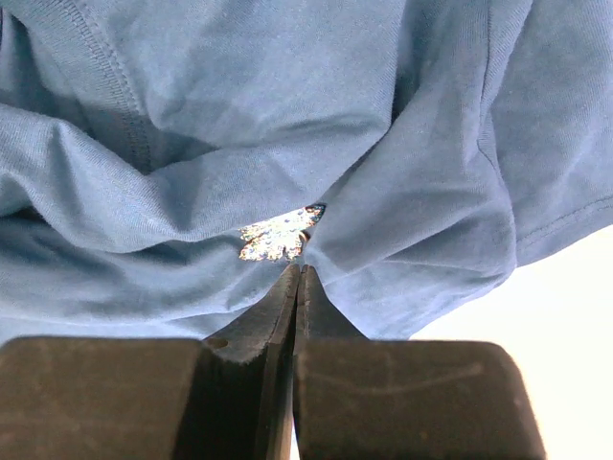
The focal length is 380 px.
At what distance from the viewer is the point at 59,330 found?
0.181 metres

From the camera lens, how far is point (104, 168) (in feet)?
0.398

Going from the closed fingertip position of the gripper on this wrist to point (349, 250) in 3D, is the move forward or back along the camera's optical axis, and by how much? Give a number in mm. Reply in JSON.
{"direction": "forward", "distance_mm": 20}

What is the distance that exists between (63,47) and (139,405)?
149 mm

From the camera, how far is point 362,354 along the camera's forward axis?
33mm

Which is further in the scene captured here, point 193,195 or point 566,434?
point 566,434

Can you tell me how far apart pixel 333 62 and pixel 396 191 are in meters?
0.055

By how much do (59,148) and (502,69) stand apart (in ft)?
0.496

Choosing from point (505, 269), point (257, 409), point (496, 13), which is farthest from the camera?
point (505, 269)

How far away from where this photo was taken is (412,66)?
0.136m

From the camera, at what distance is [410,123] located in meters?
0.143

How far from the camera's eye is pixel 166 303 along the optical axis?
177 millimetres

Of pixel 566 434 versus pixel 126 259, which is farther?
pixel 566 434

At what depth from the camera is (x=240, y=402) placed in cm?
5.1

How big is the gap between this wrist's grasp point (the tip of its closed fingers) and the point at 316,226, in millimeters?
27

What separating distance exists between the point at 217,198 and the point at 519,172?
0.127 metres

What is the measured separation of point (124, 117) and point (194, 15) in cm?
4.8

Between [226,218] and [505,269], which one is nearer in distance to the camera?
[226,218]

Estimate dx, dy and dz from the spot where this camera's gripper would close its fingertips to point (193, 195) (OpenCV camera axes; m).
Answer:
(-0.038, -0.031, -0.012)

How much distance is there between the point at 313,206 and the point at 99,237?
3.24 inches

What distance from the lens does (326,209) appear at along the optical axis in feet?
0.534

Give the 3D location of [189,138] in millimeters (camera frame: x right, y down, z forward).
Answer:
(-51, -36, 153)

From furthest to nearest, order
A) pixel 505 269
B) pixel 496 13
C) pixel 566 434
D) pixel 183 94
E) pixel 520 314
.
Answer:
pixel 566 434 → pixel 520 314 → pixel 505 269 → pixel 183 94 → pixel 496 13

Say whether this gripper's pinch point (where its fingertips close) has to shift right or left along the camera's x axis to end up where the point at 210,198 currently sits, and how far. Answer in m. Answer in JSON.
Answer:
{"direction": "left", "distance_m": 0.032}

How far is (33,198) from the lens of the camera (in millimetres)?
120

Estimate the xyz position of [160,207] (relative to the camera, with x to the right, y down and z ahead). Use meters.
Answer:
(-0.053, -0.007, 0.129)

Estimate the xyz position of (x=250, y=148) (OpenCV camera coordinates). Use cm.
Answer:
(-2.5, -3.2, 14.9)
